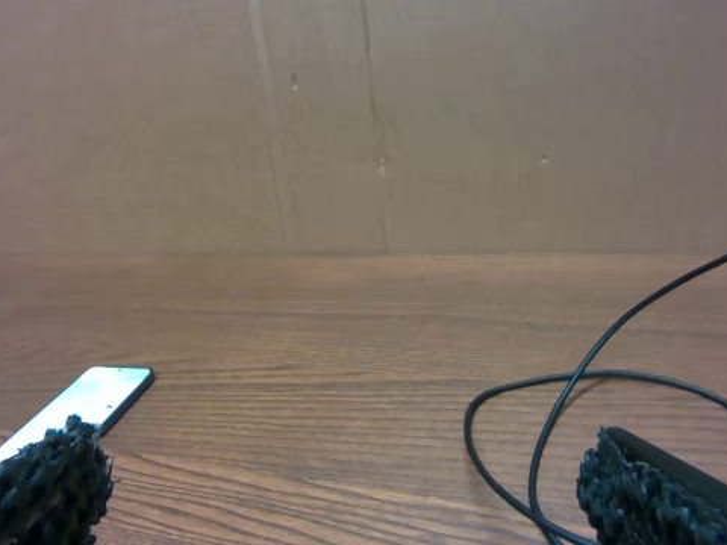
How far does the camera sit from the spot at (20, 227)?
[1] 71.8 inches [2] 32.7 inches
2
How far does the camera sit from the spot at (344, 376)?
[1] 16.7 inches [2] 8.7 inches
1
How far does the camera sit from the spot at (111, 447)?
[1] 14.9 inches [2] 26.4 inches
1
